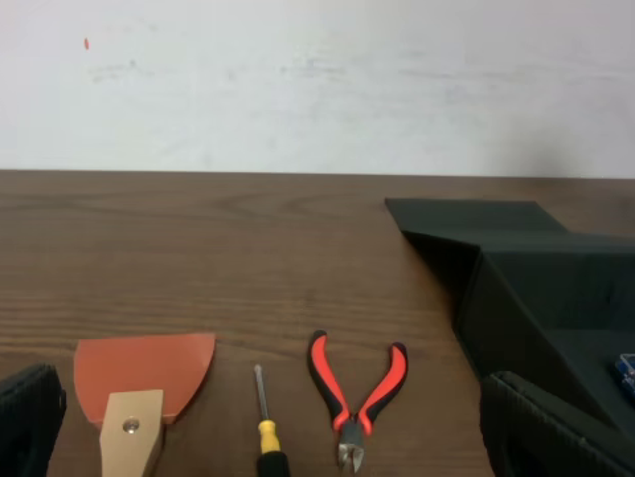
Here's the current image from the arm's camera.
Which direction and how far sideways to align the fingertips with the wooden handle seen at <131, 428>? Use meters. Left: 0.086 meters.
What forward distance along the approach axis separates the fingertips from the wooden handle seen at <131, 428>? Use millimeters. 109 millimeters.
